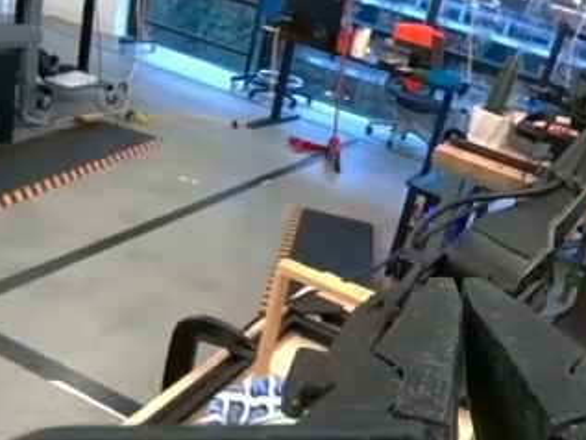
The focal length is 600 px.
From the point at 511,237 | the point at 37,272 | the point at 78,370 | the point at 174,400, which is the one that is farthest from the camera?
the point at 37,272

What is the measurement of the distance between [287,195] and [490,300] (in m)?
3.566

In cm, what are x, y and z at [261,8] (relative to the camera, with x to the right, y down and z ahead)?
(-24.8, -179.2, 513.3)

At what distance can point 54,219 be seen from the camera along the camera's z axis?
284.1cm

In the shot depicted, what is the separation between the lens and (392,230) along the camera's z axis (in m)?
3.476

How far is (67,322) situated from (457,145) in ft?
4.841

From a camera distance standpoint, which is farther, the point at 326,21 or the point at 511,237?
the point at 326,21

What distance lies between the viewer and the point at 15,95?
3.451 metres

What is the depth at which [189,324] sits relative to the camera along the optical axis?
739mm

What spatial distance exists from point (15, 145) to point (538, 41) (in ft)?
11.704

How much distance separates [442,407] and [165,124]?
4.508m

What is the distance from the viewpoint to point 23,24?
12.227ft

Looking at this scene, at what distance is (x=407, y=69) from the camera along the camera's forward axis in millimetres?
4511

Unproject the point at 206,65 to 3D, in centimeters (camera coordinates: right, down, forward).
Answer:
(-74.7, -138.4, 553.5)

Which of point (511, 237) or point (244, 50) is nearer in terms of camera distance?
point (511, 237)

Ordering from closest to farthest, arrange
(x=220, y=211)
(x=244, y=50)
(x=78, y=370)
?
(x=78, y=370), (x=220, y=211), (x=244, y=50)

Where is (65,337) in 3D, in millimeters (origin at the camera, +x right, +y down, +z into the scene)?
(-712, 375, 2094)

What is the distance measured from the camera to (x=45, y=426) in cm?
172.8

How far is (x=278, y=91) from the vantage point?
5.006 metres

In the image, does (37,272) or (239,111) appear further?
(239,111)

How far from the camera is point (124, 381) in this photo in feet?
6.351

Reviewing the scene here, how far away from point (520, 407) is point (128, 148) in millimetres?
3941

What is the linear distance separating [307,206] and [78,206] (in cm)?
120.7
